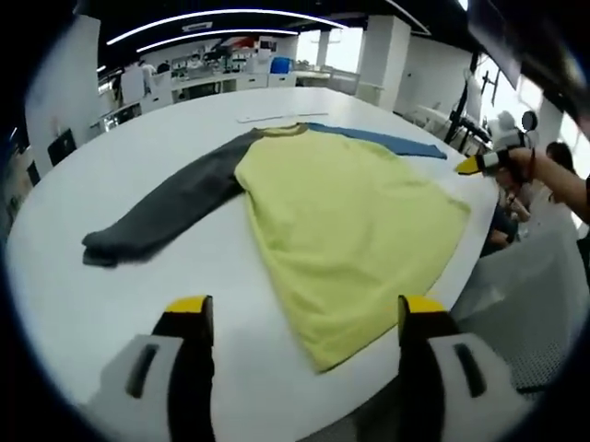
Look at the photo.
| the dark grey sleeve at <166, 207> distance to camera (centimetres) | 22.0 |
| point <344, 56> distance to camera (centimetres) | 418.7 |
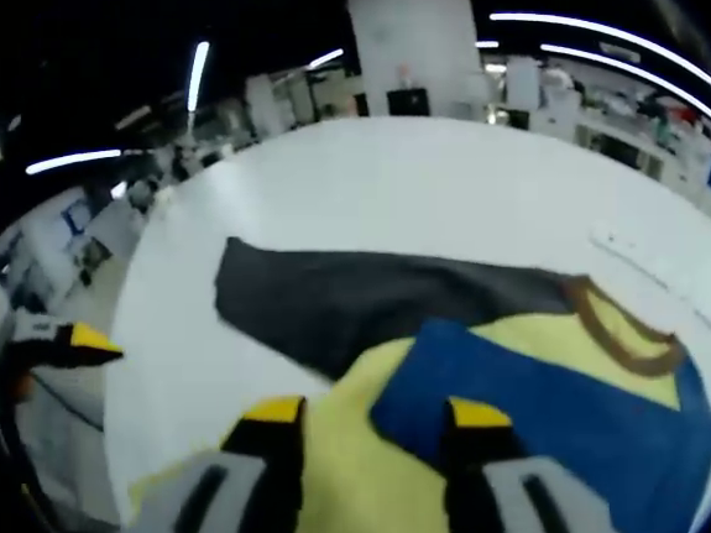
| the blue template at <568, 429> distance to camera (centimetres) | 8.8 |
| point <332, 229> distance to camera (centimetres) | 32.1 |
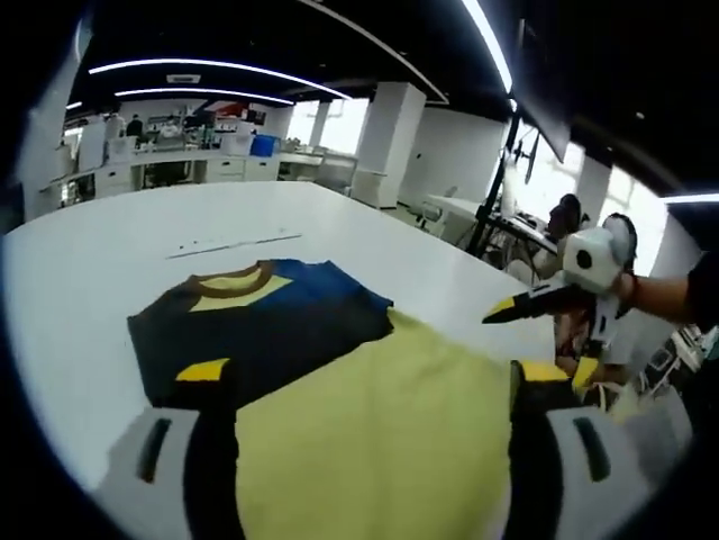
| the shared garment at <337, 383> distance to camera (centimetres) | 21.3 |
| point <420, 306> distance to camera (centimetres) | 38.2 |
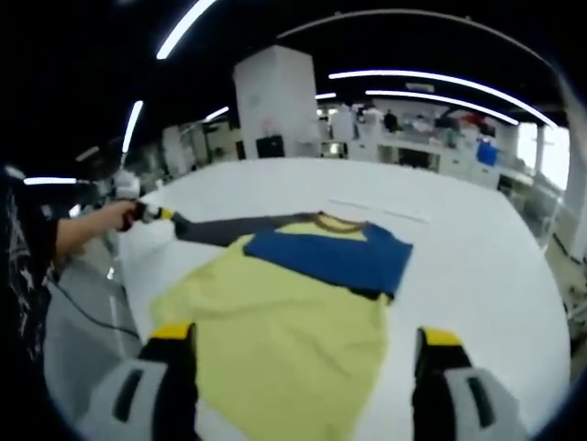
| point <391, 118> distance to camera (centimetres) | 475.5 |
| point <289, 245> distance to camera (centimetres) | 37.8 |
